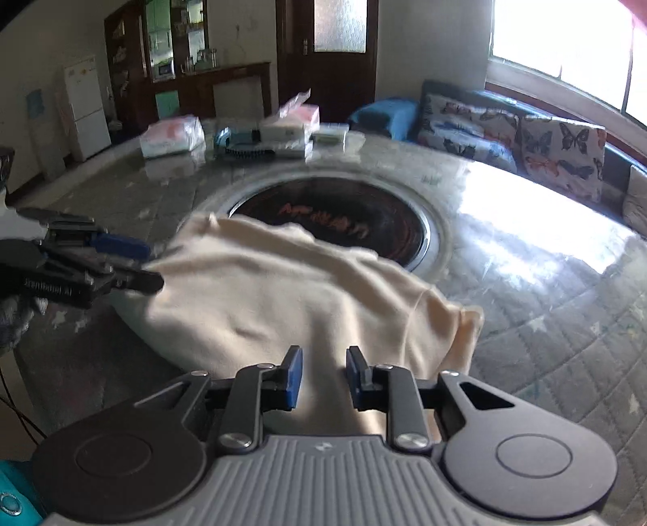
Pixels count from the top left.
> Please report the distance between the lens and the spot at pixel x=369, y=89. Tell me briefly.
2.0 meters.
> Quick one: depth of the spot at pixel x=434, y=47? Tell me briefly.
1.5 meters from the camera.
> Where along the depth axis is the spot at pixel x=257, y=50, counting from the camera? Tell me briefly.
The spot at pixel x=257, y=50 sits about 2.2 meters away.
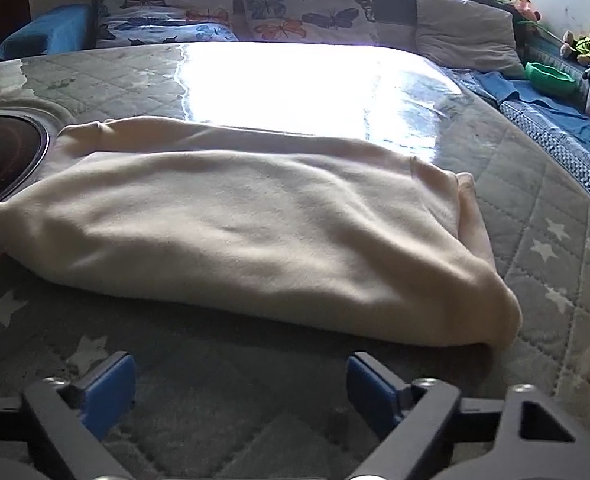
> Please report the distance between the lens and the spot at pixel x=409, y=37. Tell me briefly.
2.1 meters.
> Quick one: depth of the spot at pixel x=158, y=292? Tell me briefly.
0.2 meters from the camera.
> Where along the depth axis is the spot at pixel x=399, y=235, counting from the camera? Tell me briefly.
The spot at pixel x=399, y=235 sits about 0.2 meters away.
